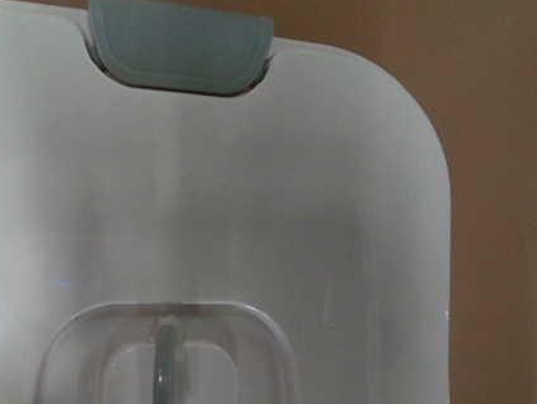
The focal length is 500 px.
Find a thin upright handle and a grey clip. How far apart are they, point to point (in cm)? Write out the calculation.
Thin upright handle: at (164, 349), depth ≈ 18.4 cm
Grey clip: at (180, 46), depth ≈ 19.6 cm
Gap in the image plane ≈ 11.8 cm
Depth gap = 19.6 − 18.4 = 1.2 cm
Straight-line distance = √(gap in the image plane² + depth gap²) = √(11.8² + 1.2²) = 11.9 cm
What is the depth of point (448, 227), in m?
0.208
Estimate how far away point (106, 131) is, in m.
0.200
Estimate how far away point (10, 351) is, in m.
0.197
